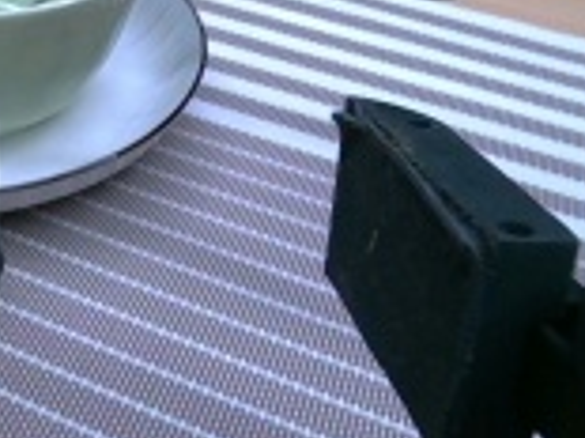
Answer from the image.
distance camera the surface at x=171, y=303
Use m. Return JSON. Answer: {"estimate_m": 0.241}
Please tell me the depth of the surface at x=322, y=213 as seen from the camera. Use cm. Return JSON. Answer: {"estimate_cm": 28.6}
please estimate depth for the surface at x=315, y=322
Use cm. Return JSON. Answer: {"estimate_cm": 24.9}
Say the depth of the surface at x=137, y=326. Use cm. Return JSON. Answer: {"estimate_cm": 23.3}
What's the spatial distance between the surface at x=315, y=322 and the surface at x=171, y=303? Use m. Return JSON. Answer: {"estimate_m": 0.042}
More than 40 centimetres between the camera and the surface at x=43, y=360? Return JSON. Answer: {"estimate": false}
